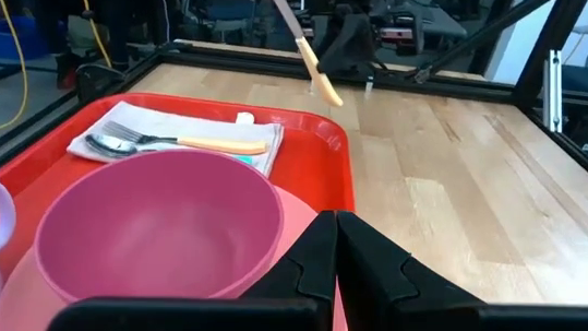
(1) Depth reading at point (183, 131)?
[A] 18.7 inches [B] 5.3 inches [C] 8.1 inches [D] 12.3 inches
Solution: A
(2) Which of these two is further from the camera: point (177, 269), point (297, 87)?
[A] point (297, 87) [B] point (177, 269)
Solution: A
(3) Please tell me the depth of point (379, 293) as seen from the camera.
[A] 10.3 inches [B] 4.0 inches [C] 2.5 inches [D] 6.4 inches
Solution: C
